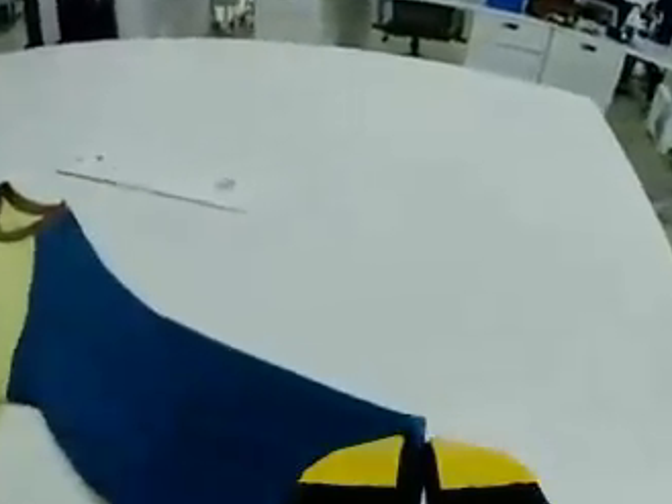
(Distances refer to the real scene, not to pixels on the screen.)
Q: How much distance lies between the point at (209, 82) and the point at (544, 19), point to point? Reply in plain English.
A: Just about 180.3 centimeters.
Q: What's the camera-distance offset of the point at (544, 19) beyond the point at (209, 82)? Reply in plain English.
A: 103.1 centimeters more distance.
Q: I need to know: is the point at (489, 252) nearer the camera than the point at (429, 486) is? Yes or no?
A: No
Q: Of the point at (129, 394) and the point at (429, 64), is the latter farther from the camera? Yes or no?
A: Yes
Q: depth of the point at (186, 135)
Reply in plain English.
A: The point at (186, 135) sits about 53.0 centimeters away.
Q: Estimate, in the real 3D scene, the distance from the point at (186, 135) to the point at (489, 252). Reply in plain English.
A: ~40.0 centimeters
